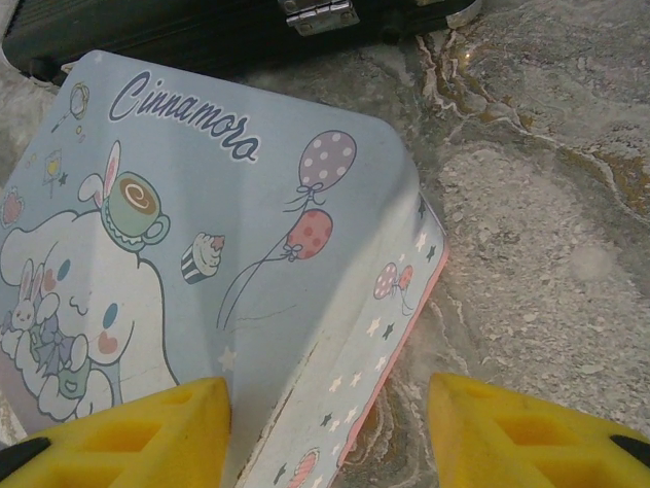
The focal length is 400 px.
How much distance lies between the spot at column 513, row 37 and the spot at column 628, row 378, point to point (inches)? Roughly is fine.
5 in
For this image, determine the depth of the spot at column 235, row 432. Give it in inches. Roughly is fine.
4 in
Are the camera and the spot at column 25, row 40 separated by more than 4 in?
yep
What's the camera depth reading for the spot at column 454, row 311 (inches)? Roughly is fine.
6 in
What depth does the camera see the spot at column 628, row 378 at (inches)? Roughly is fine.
5 in
